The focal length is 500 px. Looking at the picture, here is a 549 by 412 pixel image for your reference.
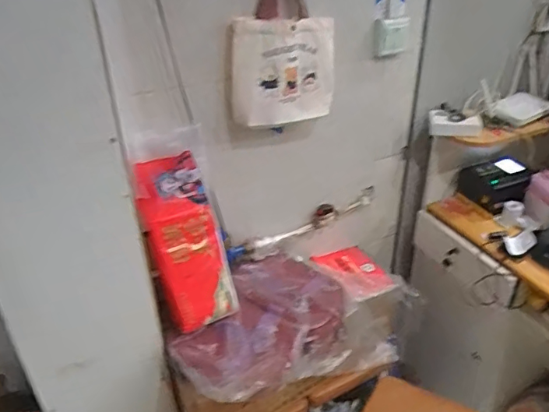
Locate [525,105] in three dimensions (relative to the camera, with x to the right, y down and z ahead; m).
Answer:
(0.712, -0.286, 1.372)

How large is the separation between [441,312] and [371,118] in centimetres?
61.6

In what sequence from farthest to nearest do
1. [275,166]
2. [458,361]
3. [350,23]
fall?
[458,361], [275,166], [350,23]

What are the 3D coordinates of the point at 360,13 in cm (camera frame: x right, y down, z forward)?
(19.5, -43.7, 113.5)

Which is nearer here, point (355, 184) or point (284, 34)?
point (284, 34)

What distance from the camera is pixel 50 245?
96.4cm

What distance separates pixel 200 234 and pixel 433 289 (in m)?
0.759

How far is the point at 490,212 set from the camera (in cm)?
141.2

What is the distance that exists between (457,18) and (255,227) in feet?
2.483

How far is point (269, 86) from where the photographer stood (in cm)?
108.0

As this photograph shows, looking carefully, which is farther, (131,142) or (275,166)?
(275,166)

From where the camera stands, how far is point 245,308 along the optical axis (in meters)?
1.152

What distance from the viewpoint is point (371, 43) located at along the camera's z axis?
1.190 m

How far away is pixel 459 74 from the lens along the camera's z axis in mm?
1365

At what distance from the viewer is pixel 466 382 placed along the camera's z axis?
5.169 feet

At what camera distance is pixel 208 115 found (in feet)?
3.578

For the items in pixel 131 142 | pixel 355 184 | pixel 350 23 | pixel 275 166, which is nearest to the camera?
pixel 131 142

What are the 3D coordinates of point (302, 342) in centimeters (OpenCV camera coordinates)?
(6.5, 31.0, 114.3)

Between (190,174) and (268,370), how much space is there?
1.418ft

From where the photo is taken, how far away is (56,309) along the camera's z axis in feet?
3.383

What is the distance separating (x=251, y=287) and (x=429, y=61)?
2.498 feet

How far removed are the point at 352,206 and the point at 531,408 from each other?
88.7 cm

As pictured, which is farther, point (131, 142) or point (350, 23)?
point (350, 23)
